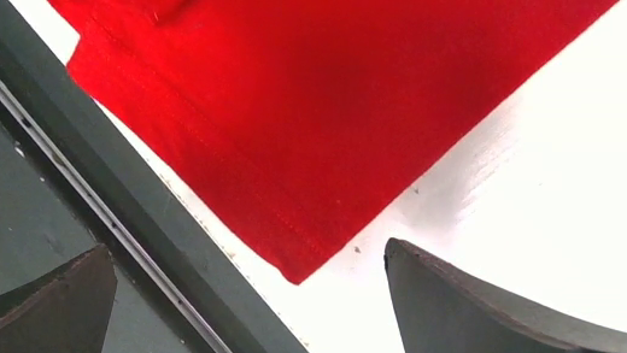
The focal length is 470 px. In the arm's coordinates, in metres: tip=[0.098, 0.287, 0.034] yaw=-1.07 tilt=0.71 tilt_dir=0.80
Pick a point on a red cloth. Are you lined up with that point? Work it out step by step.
Red cloth: at (299, 51)
Where the gripper would land if it went straight down: (267, 230)
Offset right in the picture ≈ 0.010 m
Offset up in the picture ≈ 0.063 m
Picture right, in the arm's axes = (cos(yaw), sin(yaw)) = (cos(-1.07), sin(-1.07)) = (0.480, -0.877)
Picture up, in the arm's axes = (-sin(yaw), cos(yaw)) = (0.877, 0.480)
Move = offset right · picture right + offset up · picture up = 0.010 · (0.480, -0.877) + 0.063 · (0.877, 0.480) = (0.060, 0.021) m
New position = tip + move = (0.098, 0.287) + (0.060, 0.021) = (0.158, 0.308) m
Distance to move = √(0.060² + 0.021²) = 0.064 m
Lined up (within 0.02 m)? 0.064 ≥ 0.02, so no
